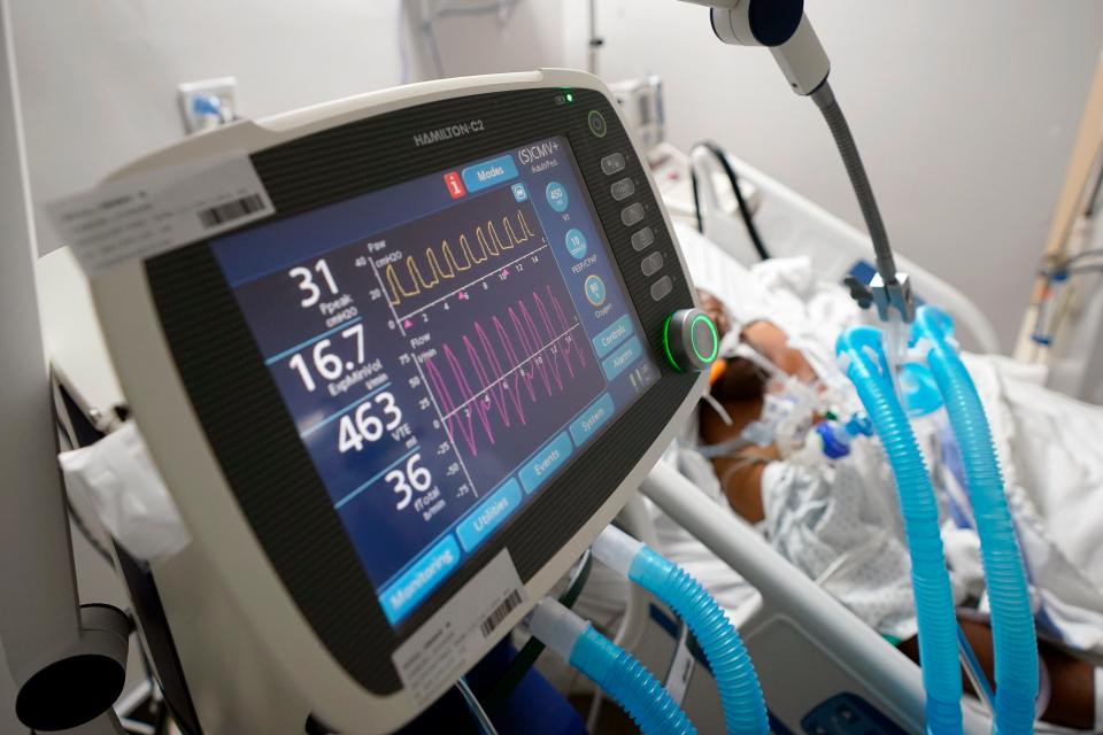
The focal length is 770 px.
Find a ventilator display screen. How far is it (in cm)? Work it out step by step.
Position in the image: (444, 351)
Endpoints: (385, 613), (509, 152)
Size in the image = √((509 - 385)² + (613 - 152)²) = 477 px
Real size ≈ 21.8 cm
Distance from the camera = focal length × real size / size in the image = 770 × 21.8 / 477 = 35.2 cm
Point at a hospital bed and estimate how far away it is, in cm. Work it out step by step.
Position in the image: (795, 233)
Endpoints: (650, 157), (995, 330)
Size in the image = √((995 - 650)² + (330 - 157)²) = 386 px
Real size ≈ 66.1 cm
Distance from the camera = focal length × real size / size in the image = 770 × 66.1 / 386 = 131.9 cm
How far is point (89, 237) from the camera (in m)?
0.250
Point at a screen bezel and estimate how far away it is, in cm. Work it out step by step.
Position in the image: (279, 446)
Endpoints: (284, 583), (550, 87)
Size in the image = √((550 - 284)² + (583 - 87)²) = 563 px
Real size ≈ 22.0 cm
Distance from the camera = focal length × real size / size in the image = 770 × 22.0 / 563 = 30.1 cm
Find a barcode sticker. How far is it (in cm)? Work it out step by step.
Position in the image: (161, 210)
Endpoints: (60, 236), (262, 185)
Size in the image = √((262 - 60)² + (236 - 185)²) = 208 px
Real size ≈ 7.2 cm
Distance from the camera = focal length × real size / size in the image = 770 × 7.2 / 208 = 26.7 cm
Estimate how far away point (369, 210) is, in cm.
33.4
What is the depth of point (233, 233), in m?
0.286
